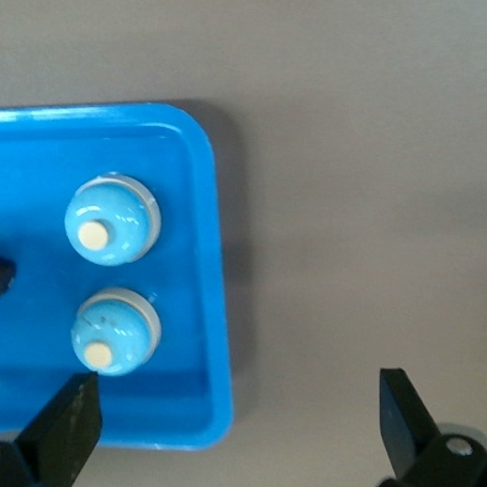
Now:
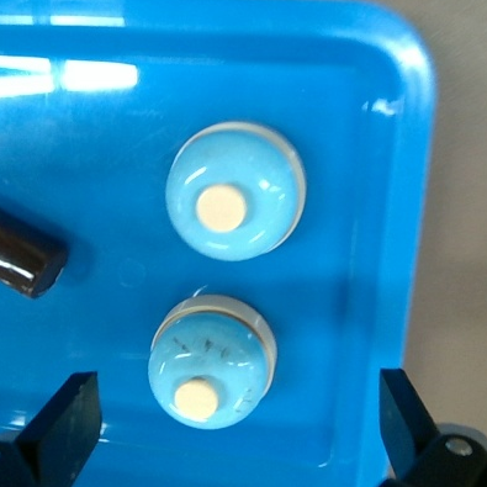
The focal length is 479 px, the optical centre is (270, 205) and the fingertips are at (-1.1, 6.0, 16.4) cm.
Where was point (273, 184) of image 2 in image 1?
[126, 216]
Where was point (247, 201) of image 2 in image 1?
[109, 229]
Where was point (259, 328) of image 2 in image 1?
[140, 306]
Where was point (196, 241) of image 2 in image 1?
[87, 255]
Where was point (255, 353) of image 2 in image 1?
[135, 322]
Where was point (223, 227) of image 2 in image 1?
[97, 247]
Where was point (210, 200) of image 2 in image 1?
[86, 231]
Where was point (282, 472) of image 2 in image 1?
[173, 404]
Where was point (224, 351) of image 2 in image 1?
[113, 323]
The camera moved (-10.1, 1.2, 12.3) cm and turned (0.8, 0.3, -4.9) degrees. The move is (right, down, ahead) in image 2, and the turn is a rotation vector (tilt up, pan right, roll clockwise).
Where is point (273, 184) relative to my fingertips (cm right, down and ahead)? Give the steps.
Match in image 1: (126, 216)
Lens distortion: small
Corrected for the turn = (126, 216) rotated by (-0.8, -0.3, 4.9) degrees = (123, 210)
Shift in x = 123 - 273 = -150 px
Pixels from centre = 123 - 270 = -147 px
Depth = (focal length * move right - pixels from centre * move ahead) / shift = (479 * (-10.1) - (-147) * 12.3) / (-150) = (-4837.9 - (-1808.1)) / (-150) = -3029.8 / (-150) = 20.2 cm
Right of the camera = (x - centre x) * depth / focal length = (273 - 270) * 20.2 / 479 = 0.1 cm
Down from the camera = (y - centre y) * depth / focal length = (184 - 205) * 20.2 / 479 = -0.9 cm
From the fingertips = (right, down, depth) - fingertips = (0.1, -0.9, 20.2) - (-1.1, 6.0, 16.4) = (1.2, -6.9, 3.8) cm
Would the fingertips close on that exact spot? no
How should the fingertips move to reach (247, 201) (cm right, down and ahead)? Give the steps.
Match in image 1: (109, 229)
Lens distortion: small
Corrected for the turn = (109, 229) rotated by (-0.8, -0.3, 4.9) degrees = (104, 222)
Shift in x = 104 - 247 = -143 px
Pixels from centre = 104 - 270 = -166 px
Depth = (focal length * move right - pixels from centre * move ahead) / shift = (479 * (-10.1) - (-166) * 12.3) / (-143) = (-4837.9 - (-2041.8)) / (-143) = -2796.1 / (-143) = 19.6 cm
Right of the camera = (x - centre x) * depth / focal length = (247 - 270) * 19.6 / 479 = -0.9 cm
Down from the camera = (y - centre y) * depth / focal length = (201 - 205) * 19.6 / 479 = -0.2 cm
From the fingertips = (right, down, depth) - fingertips = (-0.9, -0.2, 19.6) - (-1.1, 6.0, 16.4) = (0.2, -6.2, 3.2) cm
Would the fingertips close on that exact spot? no
